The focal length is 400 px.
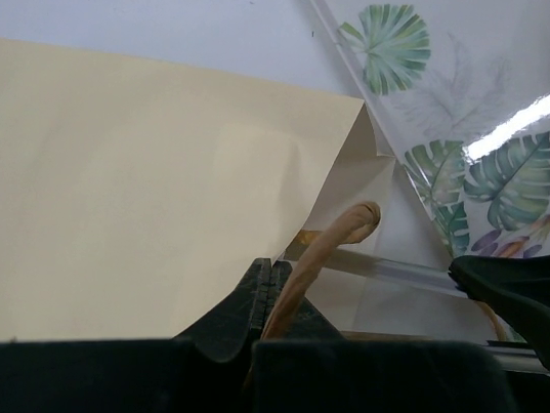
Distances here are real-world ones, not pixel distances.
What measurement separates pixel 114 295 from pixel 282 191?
0.347 ft

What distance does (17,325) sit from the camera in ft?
0.77

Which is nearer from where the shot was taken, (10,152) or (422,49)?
(10,152)

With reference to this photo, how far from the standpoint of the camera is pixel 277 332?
8.1 centimetres

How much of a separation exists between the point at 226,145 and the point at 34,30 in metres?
0.31

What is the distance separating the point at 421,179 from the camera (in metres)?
0.28

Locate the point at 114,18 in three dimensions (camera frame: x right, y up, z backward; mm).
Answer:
(-143, 167, -367)

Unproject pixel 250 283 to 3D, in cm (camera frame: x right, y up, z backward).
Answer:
(-0.7, -2.2, -11.6)

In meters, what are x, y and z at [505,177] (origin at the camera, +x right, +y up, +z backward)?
(0.155, 0.019, -0.265)

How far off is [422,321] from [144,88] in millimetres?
232

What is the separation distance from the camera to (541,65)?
0.870 feet

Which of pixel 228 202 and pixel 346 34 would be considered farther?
pixel 346 34

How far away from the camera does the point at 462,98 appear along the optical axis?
277 mm

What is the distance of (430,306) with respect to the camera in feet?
0.89

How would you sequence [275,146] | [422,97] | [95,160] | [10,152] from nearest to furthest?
1. [275,146]
2. [95,160]
3. [10,152]
4. [422,97]

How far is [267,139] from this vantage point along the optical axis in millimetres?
193

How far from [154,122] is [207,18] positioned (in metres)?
0.16

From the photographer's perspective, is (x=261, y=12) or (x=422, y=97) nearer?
(x=422, y=97)

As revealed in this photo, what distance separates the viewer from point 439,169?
0.908ft

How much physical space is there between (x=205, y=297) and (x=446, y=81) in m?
0.22

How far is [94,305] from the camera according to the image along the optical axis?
0.701 ft

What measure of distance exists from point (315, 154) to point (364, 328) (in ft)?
0.52

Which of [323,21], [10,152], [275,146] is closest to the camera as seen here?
[275,146]
